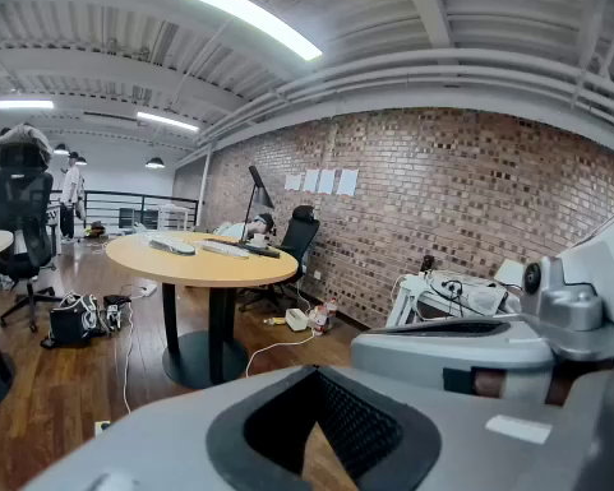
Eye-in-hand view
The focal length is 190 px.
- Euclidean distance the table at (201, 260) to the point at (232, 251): 0.19 m
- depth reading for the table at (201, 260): 0.74 m
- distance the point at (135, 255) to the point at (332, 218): 1.93 m
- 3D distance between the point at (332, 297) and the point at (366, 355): 2.18 m
